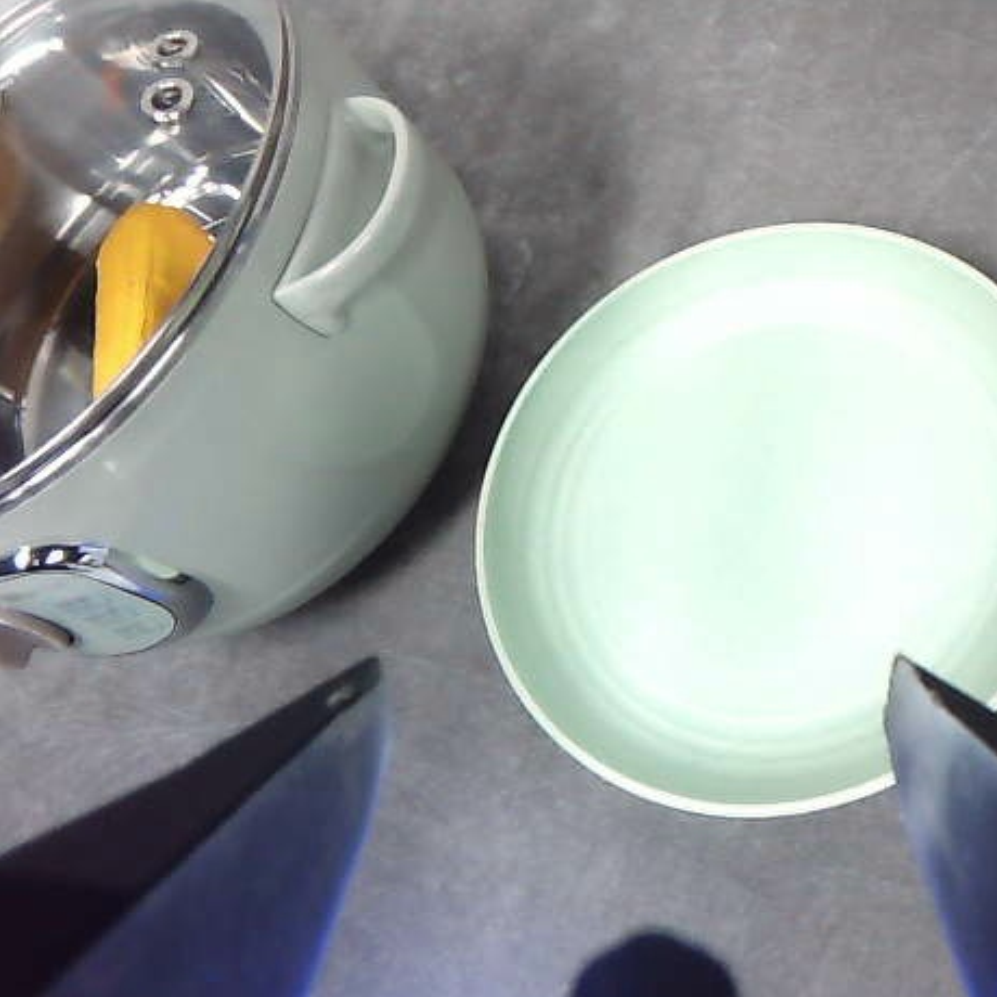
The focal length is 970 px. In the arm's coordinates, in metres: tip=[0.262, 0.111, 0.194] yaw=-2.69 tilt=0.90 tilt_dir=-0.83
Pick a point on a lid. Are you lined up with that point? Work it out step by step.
Lid: pixel (94, 96)
Going straight down, the gripper lands at: (849, 856)
Gap right in the image ~ -0.249 m
Gap up in the image ~ 0.275 m
Image right, in the arm's axes = (cos(yaw), sin(yaw)) = (cos(-2.69), sin(-2.69)) = (-0.900, -0.436)
Image up, in the arm's axes = (-sin(yaw), cos(yaw)) = (0.436, -0.900)
Move = gap right * image right + gap up * image up = -0.249 * (-0.900, -0.436) + 0.275 * (0.436, -0.900) = (0.344, -0.139) m
Goal = tip + move = (0.262, 0.111) + (0.344, -0.139) = (0.606, -0.028) m
Length of the move = sqrt(0.344**2 + (-0.139)**2) = 0.371 m
Lined up (within 0.02 m)? 0.371 >= 0.02, so no
